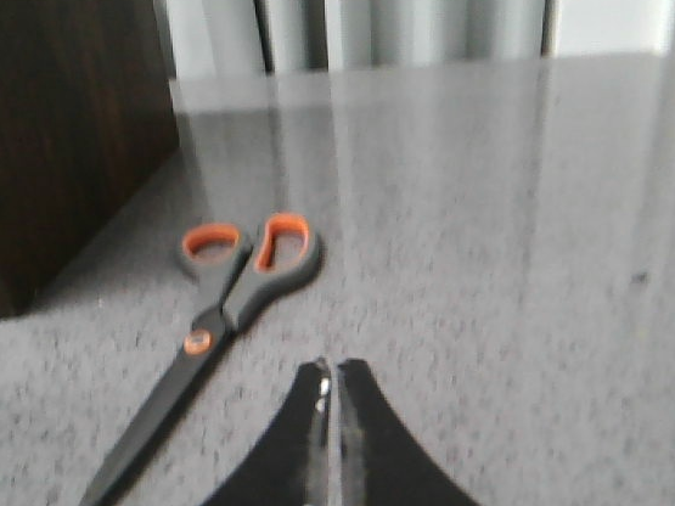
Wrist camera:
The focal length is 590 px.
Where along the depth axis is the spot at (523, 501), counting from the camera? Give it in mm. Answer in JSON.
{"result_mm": 181}

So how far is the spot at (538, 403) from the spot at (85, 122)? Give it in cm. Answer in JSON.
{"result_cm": 28.5}

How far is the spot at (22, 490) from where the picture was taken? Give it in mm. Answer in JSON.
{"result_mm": 196}

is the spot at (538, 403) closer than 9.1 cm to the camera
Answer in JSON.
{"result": false}

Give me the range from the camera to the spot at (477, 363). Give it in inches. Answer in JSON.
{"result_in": 9.3}

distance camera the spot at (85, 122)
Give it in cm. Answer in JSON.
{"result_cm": 34.5}

